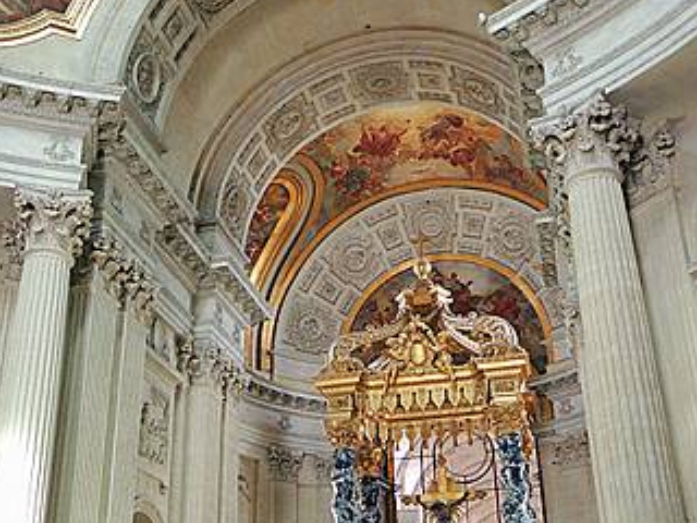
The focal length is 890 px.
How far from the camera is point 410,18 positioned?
16451mm

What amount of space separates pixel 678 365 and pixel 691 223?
1614mm

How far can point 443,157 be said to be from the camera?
70.4 ft

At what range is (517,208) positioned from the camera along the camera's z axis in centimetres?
2197

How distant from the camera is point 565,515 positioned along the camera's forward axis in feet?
62.8

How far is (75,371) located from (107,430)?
3.22 feet

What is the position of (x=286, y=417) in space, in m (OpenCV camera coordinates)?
(-1.47, 3.69, 20.71)

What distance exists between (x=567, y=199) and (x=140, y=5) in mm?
7144

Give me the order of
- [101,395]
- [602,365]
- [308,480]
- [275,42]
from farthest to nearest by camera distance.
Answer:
[308,480]
[275,42]
[101,395]
[602,365]

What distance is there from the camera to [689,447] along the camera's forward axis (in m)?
8.74

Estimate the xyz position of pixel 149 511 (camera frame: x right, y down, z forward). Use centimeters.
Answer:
(-300, 375, 1300)

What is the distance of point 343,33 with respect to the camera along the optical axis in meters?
16.8

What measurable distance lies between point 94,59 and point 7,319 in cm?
398

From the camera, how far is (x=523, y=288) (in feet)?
72.2

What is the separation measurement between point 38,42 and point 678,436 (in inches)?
395

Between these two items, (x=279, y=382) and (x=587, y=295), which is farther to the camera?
(x=279, y=382)

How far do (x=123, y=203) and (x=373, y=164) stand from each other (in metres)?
9.36

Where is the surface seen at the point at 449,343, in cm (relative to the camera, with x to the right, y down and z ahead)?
(212, 173, 1858)

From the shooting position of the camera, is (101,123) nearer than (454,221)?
Yes

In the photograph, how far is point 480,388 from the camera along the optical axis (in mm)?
17975

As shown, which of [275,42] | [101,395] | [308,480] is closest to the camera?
[101,395]

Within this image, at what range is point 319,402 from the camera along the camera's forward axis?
2117cm

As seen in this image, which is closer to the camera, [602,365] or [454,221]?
[602,365]
